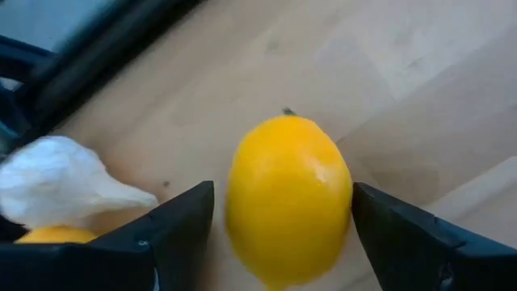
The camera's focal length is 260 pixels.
(1) If I want the fingers aimed exactly at the yellow lemon at 54,234, how do I shift them without going forward, in cm?
Solution: It needs 11.0cm to the left and 2.7cm down.
(2) So how far away from us is the yellow lemon at 54,234 in this picture, in cm?
Solution: The depth is 12.5cm.
